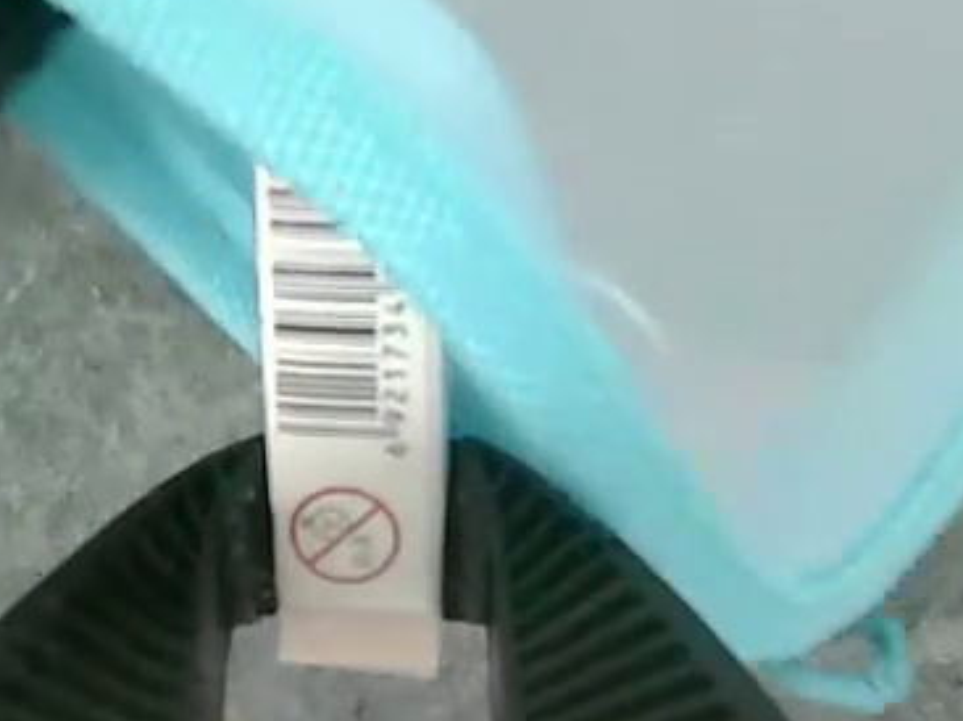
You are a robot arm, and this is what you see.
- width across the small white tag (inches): 0.7
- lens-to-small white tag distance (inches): 4.5
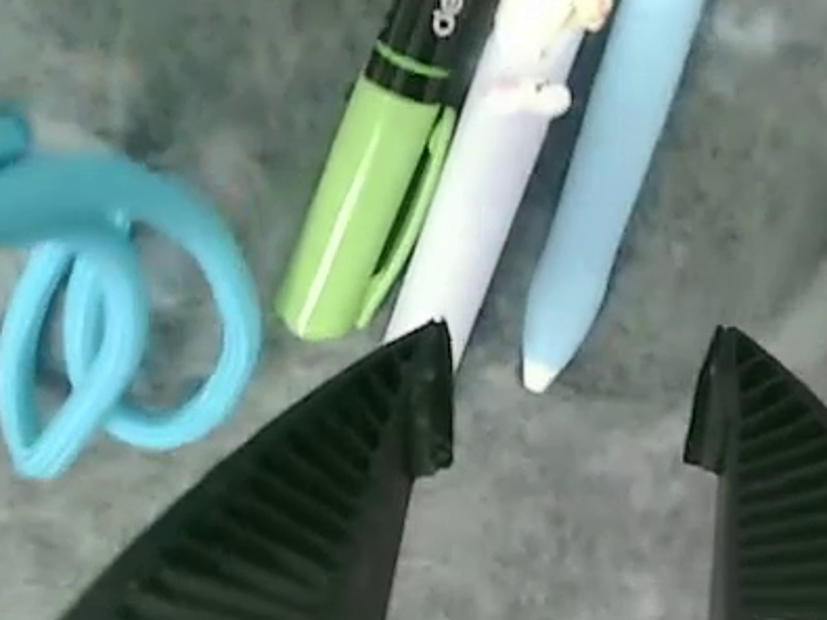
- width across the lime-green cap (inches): 0.6
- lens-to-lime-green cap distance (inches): 5.2
